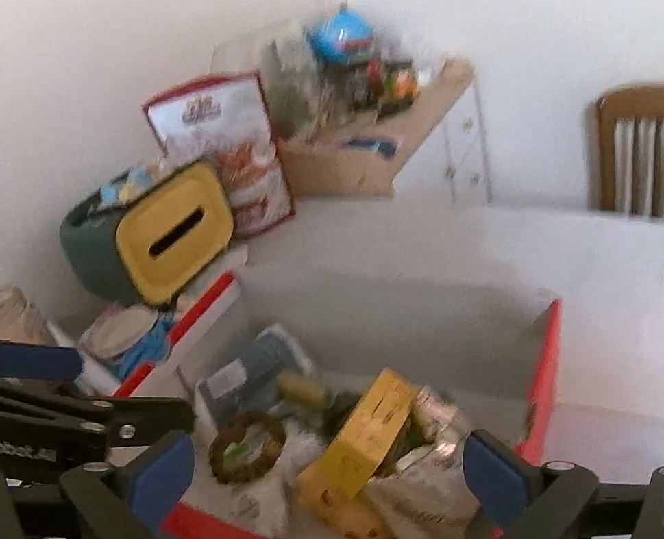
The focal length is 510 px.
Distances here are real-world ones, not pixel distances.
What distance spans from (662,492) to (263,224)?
66.4 centimetres

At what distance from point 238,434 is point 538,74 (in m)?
1.050

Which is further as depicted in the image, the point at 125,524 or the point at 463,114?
the point at 463,114

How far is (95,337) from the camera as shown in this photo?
22.10 inches

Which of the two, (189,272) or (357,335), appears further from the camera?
(189,272)

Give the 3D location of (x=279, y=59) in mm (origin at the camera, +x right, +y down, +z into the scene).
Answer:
(-94, -378, 866)

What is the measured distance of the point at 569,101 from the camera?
105.1 centimetres

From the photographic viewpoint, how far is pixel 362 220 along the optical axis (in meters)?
0.679

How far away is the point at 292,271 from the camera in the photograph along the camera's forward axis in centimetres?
40.8

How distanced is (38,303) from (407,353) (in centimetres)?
50.8

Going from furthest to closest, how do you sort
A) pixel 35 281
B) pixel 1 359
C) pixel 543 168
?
pixel 543 168 > pixel 35 281 > pixel 1 359

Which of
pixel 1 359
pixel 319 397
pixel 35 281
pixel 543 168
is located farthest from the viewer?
pixel 543 168

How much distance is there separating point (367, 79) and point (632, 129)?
569 mm

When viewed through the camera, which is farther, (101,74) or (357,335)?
(101,74)

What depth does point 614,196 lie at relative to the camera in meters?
1.001

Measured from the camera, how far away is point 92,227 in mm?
545

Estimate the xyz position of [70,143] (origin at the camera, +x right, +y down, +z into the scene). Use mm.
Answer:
(-363, -184, 639)

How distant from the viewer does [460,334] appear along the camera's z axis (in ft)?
1.194

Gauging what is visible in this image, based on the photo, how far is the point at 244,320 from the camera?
0.453 m

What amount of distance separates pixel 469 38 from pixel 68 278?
97.5cm

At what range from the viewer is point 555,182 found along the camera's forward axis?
3.874 feet

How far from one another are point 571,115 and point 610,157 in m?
0.169

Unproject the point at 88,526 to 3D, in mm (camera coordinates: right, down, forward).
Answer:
(-37, 38, 65)
